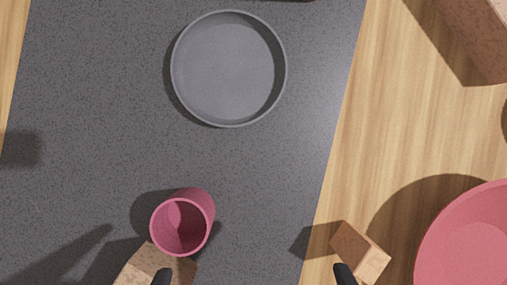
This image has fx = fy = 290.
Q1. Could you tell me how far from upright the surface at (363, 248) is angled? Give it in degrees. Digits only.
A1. 0

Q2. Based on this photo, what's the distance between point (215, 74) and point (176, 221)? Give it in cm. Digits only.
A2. 12.0

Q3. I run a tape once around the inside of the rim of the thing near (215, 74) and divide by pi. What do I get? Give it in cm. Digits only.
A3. 8.3

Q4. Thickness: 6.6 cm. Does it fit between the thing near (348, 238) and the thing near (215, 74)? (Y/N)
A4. Y.

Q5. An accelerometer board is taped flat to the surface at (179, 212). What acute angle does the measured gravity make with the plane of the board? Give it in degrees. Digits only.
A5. 90

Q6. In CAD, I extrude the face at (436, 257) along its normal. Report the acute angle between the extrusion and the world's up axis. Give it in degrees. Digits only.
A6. 32

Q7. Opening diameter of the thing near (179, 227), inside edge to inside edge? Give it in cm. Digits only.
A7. 3.6

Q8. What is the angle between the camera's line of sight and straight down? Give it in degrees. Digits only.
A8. 3

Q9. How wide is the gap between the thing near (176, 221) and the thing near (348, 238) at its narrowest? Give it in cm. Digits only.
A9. 9.5

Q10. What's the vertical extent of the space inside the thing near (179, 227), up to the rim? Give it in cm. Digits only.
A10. 3.6

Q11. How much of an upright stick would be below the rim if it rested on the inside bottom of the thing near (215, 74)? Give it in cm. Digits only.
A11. 1.1

